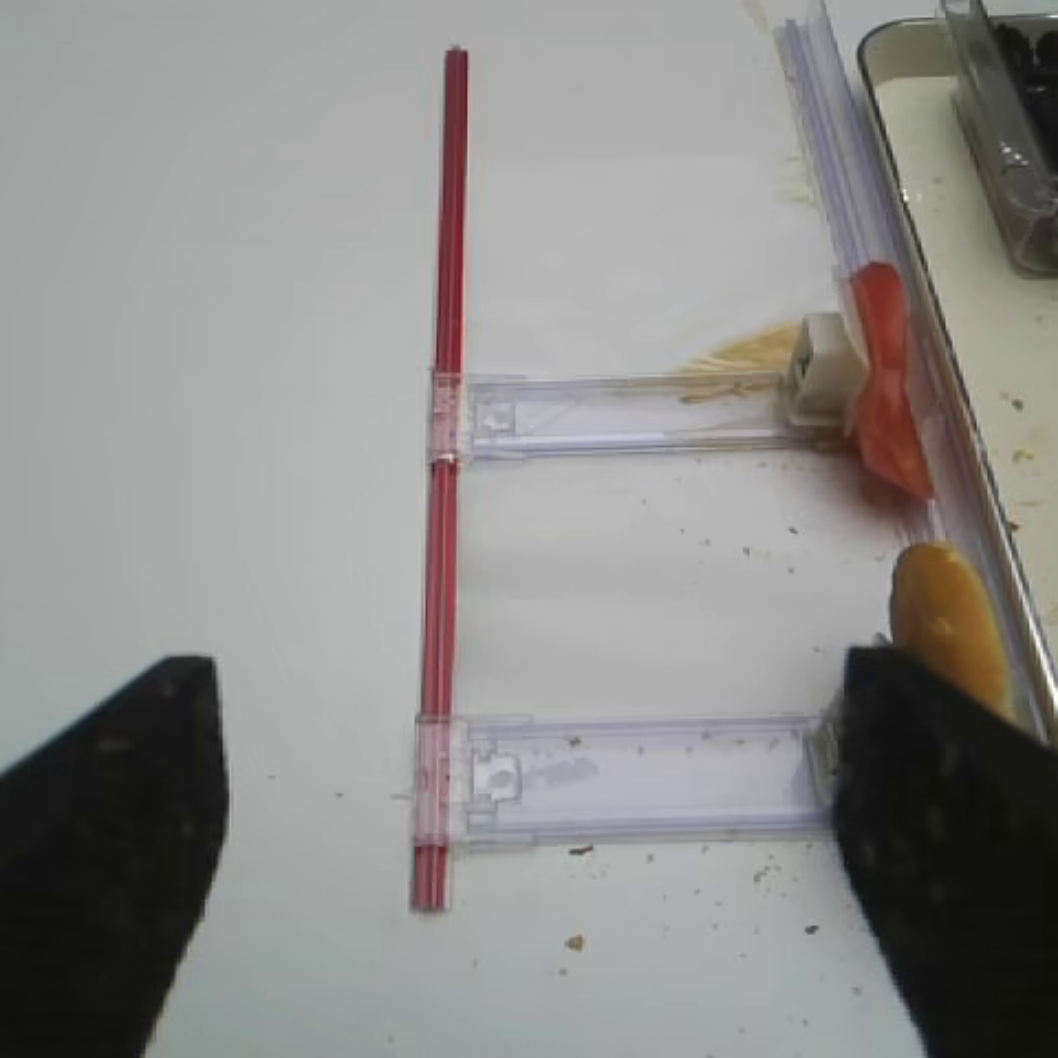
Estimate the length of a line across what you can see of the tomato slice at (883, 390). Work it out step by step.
Actual size ≈ 8.0 cm
Edge pixels: (866, 266), (897, 489)
Size in pixels = √((897 − 866)² + (489 − 266)²) = 225 px
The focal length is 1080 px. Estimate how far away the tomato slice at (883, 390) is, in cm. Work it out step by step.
Depth = focal length × actual size / size in pixels = 1080 × 8.0 / 225 = 38.4 cm
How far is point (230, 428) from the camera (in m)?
0.412
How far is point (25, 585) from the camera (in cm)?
37.7
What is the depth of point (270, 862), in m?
0.323
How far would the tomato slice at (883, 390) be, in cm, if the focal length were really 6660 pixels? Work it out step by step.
Depth = focal length × actual size / size in pixels = 6660 × 8.0 / 225 = 236.8 cm
